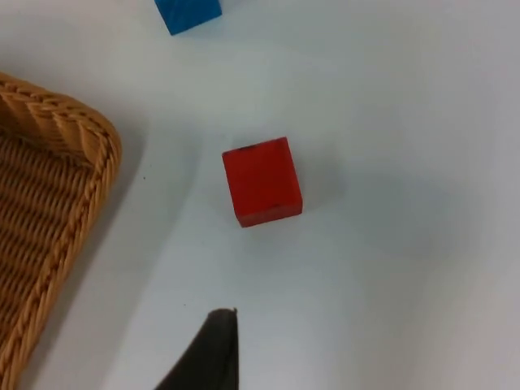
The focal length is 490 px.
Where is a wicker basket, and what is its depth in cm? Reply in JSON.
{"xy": [60, 149], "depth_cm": 40.6}
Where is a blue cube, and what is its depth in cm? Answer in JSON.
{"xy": [181, 15], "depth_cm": 41.8}
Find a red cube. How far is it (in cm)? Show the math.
Pixel: (262, 180)
Edge pixels: (253, 144), (272, 220)
Apparent size = √((272 - 253)² + (220 - 144)²) = 78 px
Physical size ≈ 5.9 cm
Depth = focal length × physical size / apparent size = 490 × 5.9 / 78 = 37.1 cm
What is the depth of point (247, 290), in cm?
38.0
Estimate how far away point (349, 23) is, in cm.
42.7
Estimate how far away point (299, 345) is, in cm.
36.7
